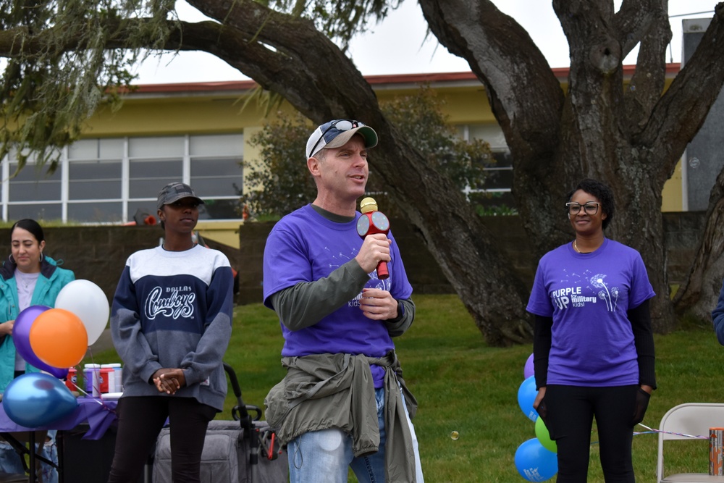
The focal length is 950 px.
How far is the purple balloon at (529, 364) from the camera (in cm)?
583.2
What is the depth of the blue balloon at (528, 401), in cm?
557.0
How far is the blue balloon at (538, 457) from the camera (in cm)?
550.4
